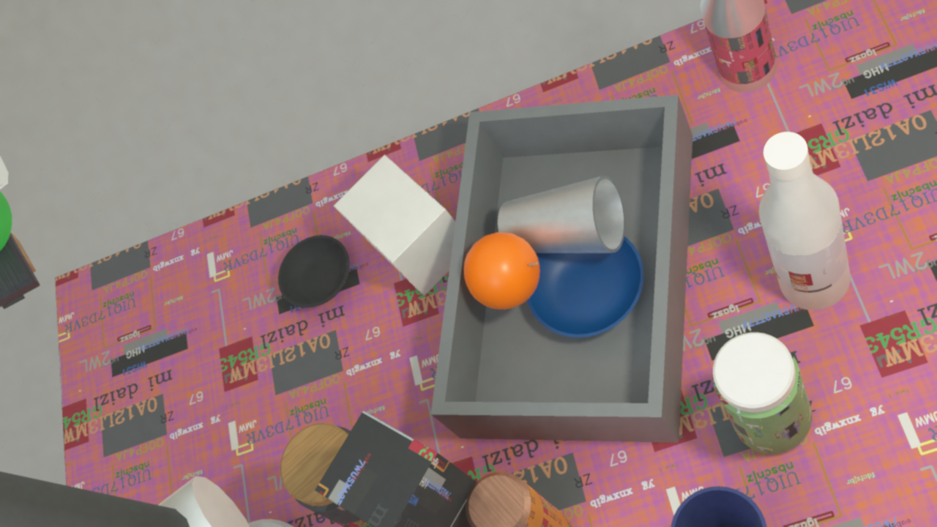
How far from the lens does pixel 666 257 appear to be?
101.5cm

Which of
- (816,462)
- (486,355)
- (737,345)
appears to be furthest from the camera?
(486,355)

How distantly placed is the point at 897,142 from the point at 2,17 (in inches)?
97.63

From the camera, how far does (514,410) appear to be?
100.5 centimetres

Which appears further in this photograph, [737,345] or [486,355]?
[486,355]

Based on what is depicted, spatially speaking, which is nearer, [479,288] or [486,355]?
[479,288]

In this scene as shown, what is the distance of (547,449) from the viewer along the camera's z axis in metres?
1.06

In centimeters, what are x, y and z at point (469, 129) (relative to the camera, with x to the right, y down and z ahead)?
(0.1, -12.7, 113.8)

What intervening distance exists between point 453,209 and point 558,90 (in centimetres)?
16.2

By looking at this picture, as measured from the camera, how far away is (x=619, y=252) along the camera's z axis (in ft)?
3.61

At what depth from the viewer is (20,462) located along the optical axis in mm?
2381

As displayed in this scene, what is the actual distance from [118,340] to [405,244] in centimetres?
37.2

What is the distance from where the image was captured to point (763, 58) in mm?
1099

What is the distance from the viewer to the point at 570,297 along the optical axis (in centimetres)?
110.6

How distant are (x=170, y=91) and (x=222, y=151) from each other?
0.779 ft

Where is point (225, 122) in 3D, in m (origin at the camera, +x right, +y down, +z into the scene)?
(-0.521, -0.302, 2.563)

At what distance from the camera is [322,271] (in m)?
1.22
